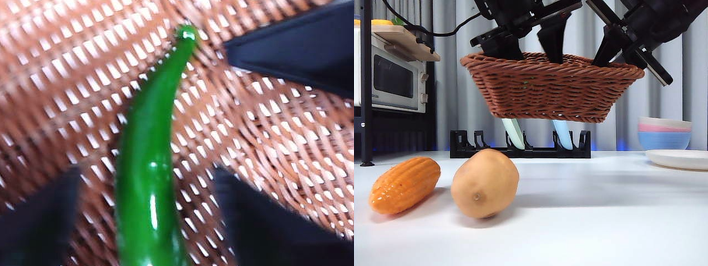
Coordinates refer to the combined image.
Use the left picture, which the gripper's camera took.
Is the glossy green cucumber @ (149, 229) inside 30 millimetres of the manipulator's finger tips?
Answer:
Nope.
